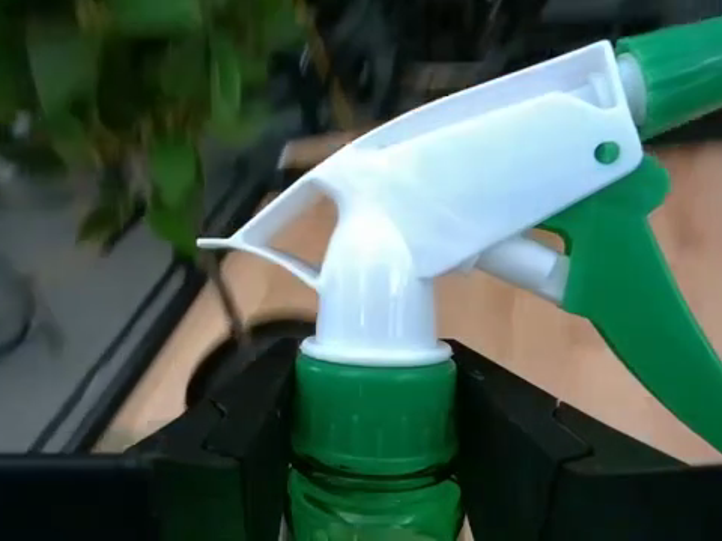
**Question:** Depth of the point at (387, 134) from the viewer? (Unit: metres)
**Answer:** 0.096 metres

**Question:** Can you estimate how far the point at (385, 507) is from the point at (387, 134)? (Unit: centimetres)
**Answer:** 6.7 centimetres

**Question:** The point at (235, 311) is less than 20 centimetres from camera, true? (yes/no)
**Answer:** no

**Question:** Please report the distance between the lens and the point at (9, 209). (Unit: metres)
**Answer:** 3.835 metres

